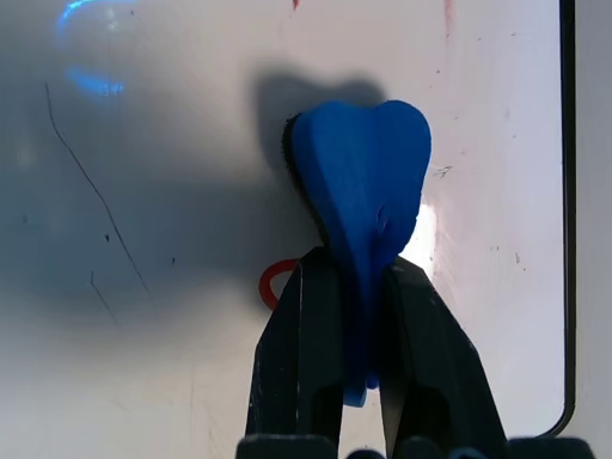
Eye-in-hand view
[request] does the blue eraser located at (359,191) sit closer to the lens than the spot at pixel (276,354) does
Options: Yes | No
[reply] No
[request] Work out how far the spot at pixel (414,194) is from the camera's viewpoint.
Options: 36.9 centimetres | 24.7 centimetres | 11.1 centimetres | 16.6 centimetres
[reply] 11.1 centimetres
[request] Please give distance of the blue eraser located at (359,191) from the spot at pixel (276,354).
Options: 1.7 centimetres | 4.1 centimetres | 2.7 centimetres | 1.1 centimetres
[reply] 4.1 centimetres
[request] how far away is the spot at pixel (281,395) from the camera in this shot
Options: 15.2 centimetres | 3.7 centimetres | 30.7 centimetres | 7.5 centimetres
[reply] 7.5 centimetres
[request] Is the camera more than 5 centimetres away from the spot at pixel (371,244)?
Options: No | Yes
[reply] Yes
